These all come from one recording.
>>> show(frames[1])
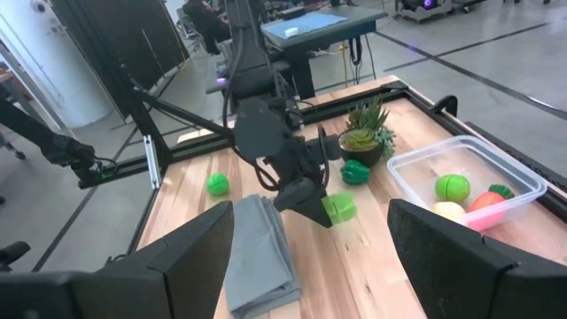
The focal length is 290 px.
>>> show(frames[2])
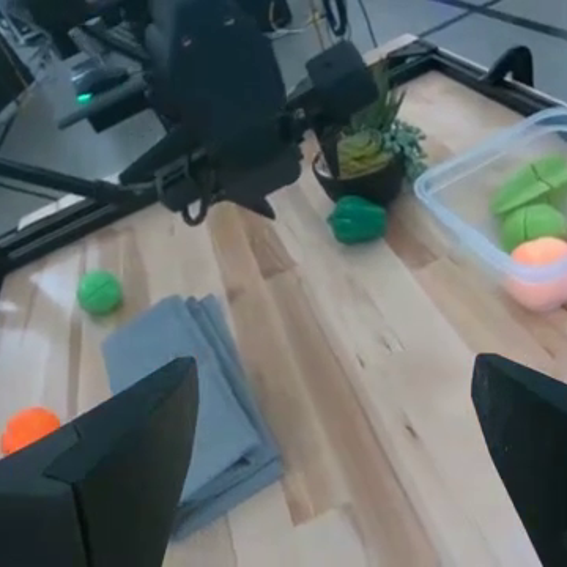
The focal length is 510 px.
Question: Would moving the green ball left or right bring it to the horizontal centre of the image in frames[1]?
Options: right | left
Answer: left

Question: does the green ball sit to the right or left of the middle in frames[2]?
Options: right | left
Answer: left

